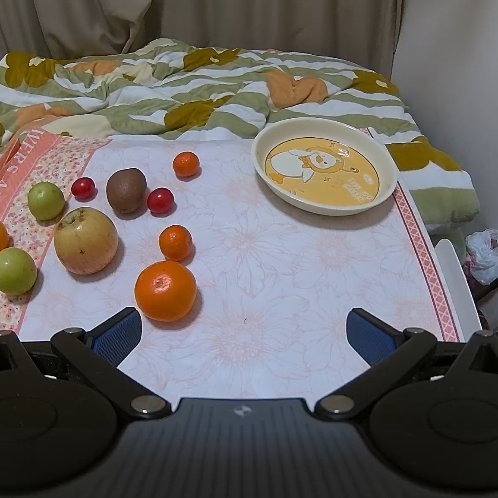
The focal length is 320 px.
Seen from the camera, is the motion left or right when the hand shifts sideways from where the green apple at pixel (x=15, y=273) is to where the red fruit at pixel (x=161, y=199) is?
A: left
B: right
B
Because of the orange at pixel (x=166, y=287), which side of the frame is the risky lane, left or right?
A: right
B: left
B
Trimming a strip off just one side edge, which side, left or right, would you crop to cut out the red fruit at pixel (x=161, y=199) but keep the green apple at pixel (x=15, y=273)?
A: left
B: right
B
